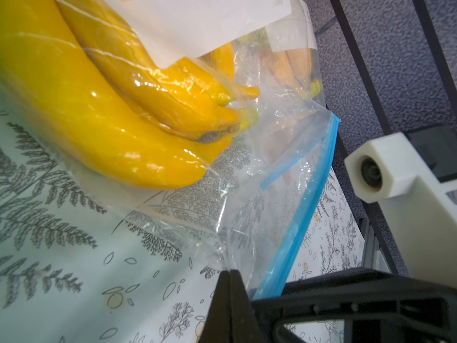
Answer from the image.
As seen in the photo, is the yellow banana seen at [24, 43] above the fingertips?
yes
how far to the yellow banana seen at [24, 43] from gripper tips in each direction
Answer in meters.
0.078 left, then 0.095 up, then 0.025 forward
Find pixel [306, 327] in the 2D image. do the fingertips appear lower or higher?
higher
